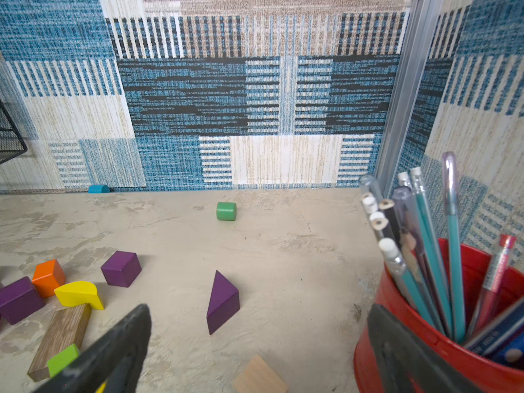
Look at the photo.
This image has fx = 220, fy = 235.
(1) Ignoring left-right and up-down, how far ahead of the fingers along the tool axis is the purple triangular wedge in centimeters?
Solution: 9.5 centimeters
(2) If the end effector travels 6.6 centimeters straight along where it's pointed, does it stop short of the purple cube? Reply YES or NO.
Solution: YES
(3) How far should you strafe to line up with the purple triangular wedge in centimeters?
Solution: Left by 4.1 centimeters
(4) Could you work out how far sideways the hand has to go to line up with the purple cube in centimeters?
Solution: Left by 17.1 centimeters
